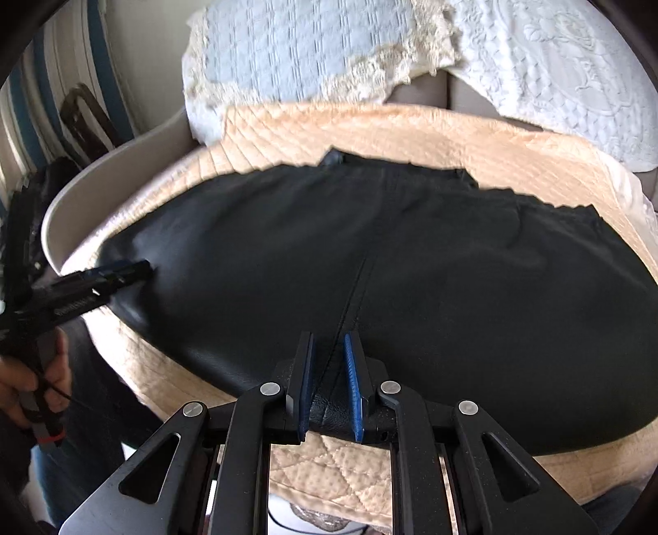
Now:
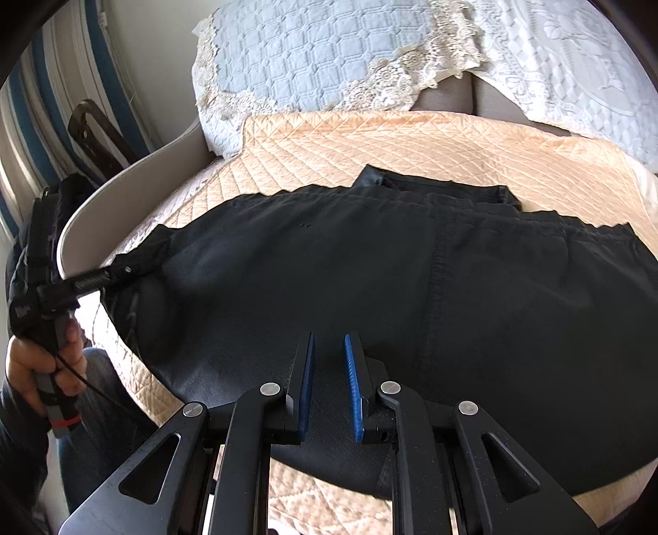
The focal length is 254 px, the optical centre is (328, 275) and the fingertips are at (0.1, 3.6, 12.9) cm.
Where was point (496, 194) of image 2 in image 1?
[453, 175]
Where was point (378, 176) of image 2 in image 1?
[339, 156]
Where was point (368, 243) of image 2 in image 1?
[320, 209]
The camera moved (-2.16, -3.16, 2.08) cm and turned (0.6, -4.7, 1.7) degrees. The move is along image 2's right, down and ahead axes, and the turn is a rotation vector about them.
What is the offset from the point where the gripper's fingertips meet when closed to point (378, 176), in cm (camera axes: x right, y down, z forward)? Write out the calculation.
Same point in image 1: (339, 156)
Lens distortion: too large to triangulate
Depth ~ 25.5 cm
Right of the camera ~ 5.4 cm
Down from the camera ~ -10.7 cm
From the fingertips = (right, down, depth) - fingertips = (5.4, -10.7, 25.5) - (0.1, 3.6, 12.9) = (5.3, -14.3, 12.6) cm
Between the fingers? no
